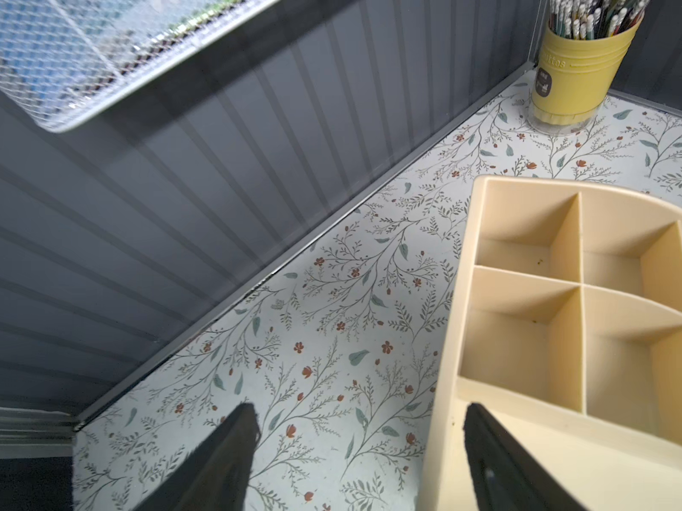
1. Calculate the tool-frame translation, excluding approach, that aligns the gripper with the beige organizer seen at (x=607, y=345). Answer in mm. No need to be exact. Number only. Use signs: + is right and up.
(+142, -29)
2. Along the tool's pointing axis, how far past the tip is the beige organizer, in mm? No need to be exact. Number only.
62
